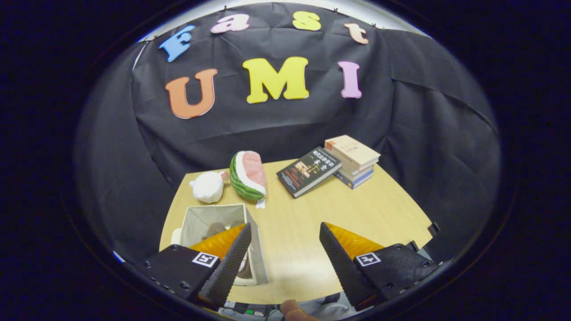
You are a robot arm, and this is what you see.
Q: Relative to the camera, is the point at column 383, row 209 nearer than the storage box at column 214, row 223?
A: No
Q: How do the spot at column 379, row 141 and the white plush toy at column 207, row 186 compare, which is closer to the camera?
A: The white plush toy at column 207, row 186
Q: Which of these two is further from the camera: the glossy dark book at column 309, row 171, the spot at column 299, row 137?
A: The spot at column 299, row 137
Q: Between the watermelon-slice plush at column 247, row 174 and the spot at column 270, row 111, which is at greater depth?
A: The spot at column 270, row 111
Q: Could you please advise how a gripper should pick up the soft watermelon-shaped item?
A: Grip it gently around its sides.
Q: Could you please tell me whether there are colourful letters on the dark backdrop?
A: Yes, there are.
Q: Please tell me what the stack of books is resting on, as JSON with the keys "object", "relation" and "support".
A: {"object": "stack of books", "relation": "on", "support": "table"}
